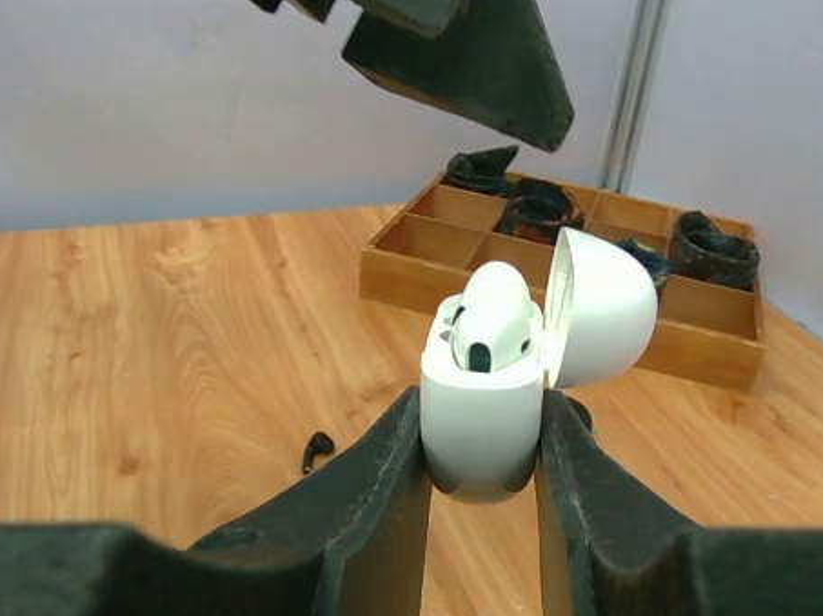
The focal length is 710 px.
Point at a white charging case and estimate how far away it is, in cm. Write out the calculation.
Position in the image: (591, 327)
Opposite edges: (427, 455), (614, 247)
Size in the image = √((614 - 427)² + (455 - 247)²) = 280 px
Real size ≈ 4.7 cm
Distance from the camera = focal length · real size / size in the image = 710 · 4.7 / 280 = 11.9 cm
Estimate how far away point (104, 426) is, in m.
0.45
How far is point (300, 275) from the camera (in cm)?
64.8
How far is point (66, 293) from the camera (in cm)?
57.2
